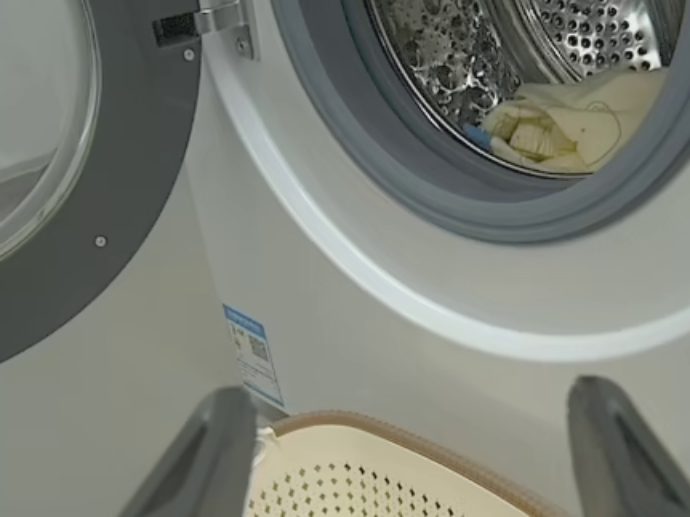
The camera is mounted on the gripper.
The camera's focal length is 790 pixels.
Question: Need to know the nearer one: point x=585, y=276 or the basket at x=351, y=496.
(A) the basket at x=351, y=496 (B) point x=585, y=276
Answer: (B)

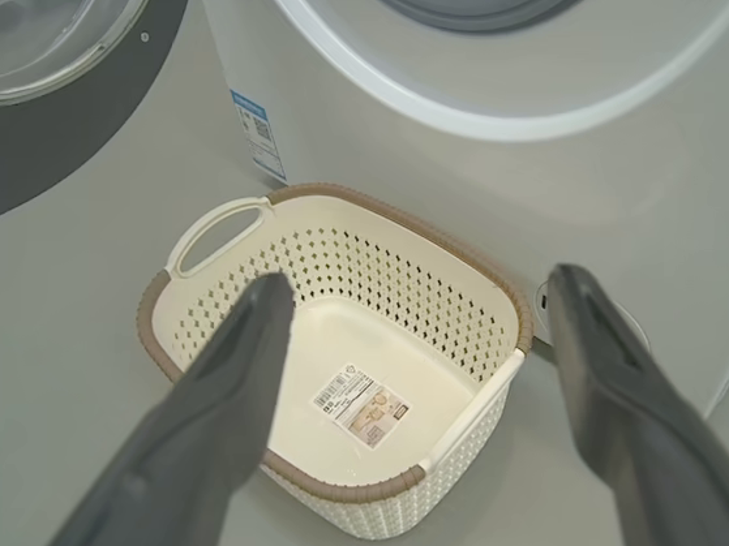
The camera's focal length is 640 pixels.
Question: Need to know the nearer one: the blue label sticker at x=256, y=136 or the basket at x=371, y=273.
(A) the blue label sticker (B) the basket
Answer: (B)

